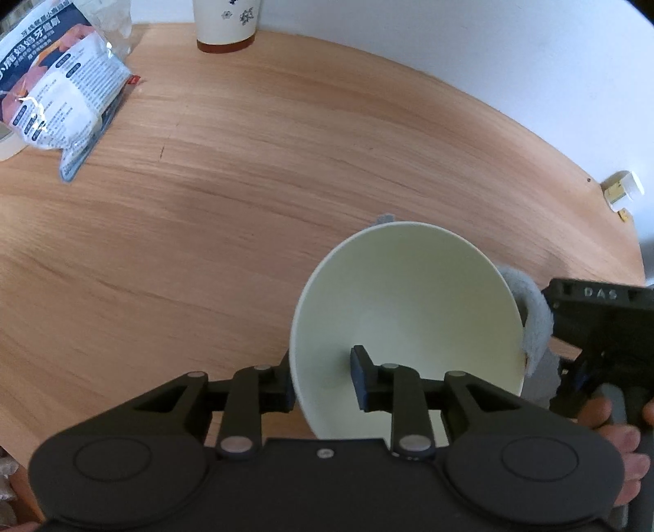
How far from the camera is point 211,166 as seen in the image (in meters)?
0.199

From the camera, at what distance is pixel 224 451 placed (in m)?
0.055

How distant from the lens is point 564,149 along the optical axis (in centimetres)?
29.6

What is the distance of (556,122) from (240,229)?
39.6 centimetres

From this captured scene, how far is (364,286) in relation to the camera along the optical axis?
136 millimetres

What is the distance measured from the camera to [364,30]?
0.825ft

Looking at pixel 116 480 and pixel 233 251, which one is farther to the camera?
pixel 233 251

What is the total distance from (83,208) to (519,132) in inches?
17.90

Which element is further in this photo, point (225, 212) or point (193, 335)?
point (225, 212)

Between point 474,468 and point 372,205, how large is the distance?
188 millimetres

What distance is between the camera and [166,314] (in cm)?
16.4

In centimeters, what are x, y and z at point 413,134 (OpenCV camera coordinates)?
(8.1, -12.9, 24.4)

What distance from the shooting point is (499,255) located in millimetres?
222

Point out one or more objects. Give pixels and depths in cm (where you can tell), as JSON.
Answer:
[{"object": "pale cream bowl", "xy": [408, 310], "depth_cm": 14.8}, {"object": "snack packet", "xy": [61, 102]}, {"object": "small white bottle", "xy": [623, 190]}, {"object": "flowered paper cup", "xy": [225, 24], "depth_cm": 20.8}, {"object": "cloth", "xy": [531, 310], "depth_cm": 13.1}]

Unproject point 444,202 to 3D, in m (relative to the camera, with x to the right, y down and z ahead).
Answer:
(0.098, -0.060, 0.226)

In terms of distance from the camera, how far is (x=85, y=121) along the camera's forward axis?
0.161 meters

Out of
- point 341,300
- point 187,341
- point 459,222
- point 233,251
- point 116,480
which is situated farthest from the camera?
point 459,222

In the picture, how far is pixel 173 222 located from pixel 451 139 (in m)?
0.252
